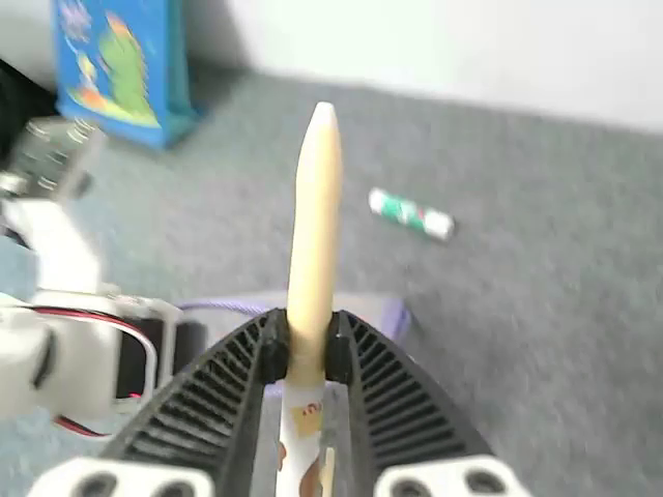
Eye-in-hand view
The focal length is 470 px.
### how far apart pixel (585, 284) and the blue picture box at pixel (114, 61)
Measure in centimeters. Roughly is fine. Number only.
57

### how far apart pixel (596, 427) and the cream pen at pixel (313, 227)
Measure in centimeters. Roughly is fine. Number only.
31

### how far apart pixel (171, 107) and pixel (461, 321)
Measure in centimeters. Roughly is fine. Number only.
42

